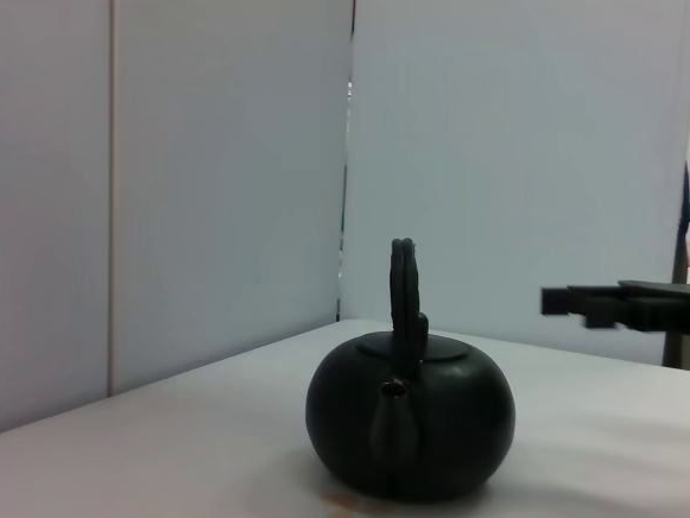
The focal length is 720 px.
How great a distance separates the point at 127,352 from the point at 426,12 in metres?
0.531

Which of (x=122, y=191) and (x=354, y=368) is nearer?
(x=354, y=368)

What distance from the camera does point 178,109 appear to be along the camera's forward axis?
25.76 inches

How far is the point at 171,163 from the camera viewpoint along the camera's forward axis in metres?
0.652

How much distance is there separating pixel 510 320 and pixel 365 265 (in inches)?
7.74

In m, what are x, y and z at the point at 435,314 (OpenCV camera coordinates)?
(0.113, 0.070, 0.907)

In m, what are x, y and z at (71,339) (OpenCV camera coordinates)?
(-0.215, 0.063, 0.576)

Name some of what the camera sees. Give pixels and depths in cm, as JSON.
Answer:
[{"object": "teapot", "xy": [411, 421], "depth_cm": 40.8}, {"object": "handle", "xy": [404, 283], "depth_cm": 43.2}]

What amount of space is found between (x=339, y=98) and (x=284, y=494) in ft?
1.881

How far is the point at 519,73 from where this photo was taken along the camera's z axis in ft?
2.725

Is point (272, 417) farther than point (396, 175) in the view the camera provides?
No

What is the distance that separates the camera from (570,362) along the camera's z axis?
0.777 metres

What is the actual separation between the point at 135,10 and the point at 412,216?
0.424 m

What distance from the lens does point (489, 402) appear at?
16.95 inches

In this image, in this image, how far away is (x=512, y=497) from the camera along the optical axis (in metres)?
0.450

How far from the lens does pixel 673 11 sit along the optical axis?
75.9 centimetres

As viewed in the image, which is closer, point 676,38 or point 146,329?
point 146,329

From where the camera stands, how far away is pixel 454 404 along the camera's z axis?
1.379 ft
